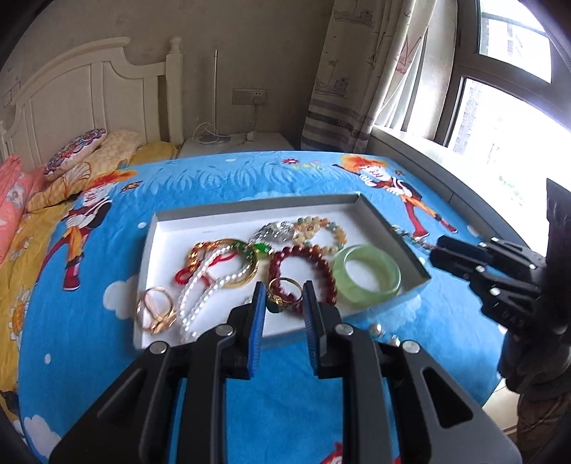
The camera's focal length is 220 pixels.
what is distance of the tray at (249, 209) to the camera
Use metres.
Estimated at 0.278 metres.
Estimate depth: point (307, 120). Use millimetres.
Its depth is about 898 millimetres.
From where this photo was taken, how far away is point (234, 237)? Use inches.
Roughly 10.2 inches from the viewpoint.
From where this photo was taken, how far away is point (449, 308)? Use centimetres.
I'd say 20.7 centimetres.
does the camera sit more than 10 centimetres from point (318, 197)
yes
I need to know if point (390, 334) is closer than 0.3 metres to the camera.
yes
